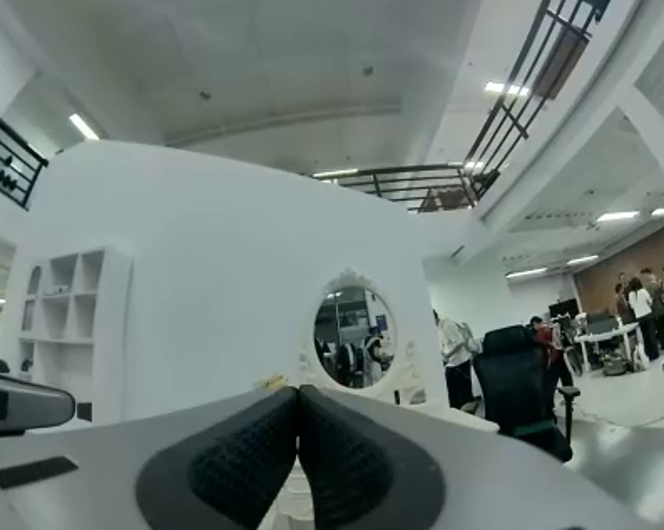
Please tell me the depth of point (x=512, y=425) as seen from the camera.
approx. 1.41 m
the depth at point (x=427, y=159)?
approx. 6.13 m
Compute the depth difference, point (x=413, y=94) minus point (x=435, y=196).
approx. 1.05 m
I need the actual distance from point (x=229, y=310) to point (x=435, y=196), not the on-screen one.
approx. 3.70 m
